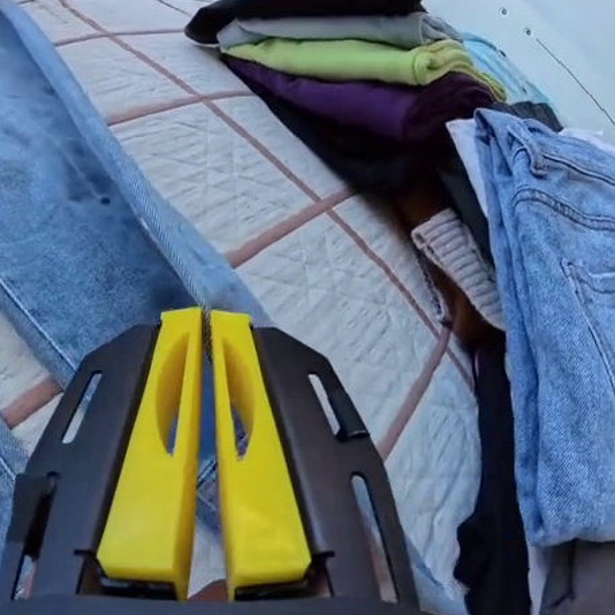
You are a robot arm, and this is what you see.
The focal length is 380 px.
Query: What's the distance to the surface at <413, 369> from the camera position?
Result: 12 in
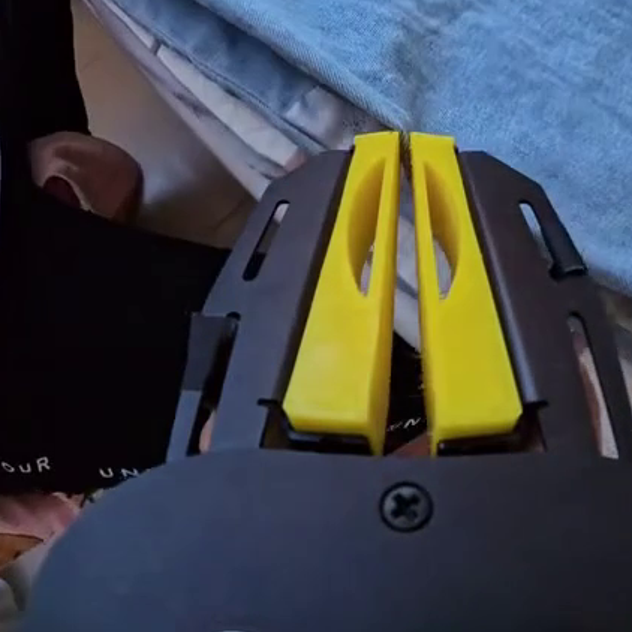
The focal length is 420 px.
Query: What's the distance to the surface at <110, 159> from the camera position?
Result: 20 in
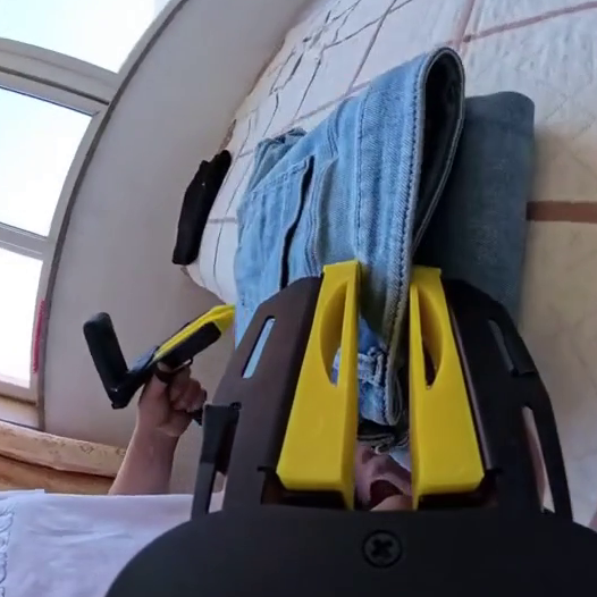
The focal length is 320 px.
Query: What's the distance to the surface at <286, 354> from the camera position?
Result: 3 in
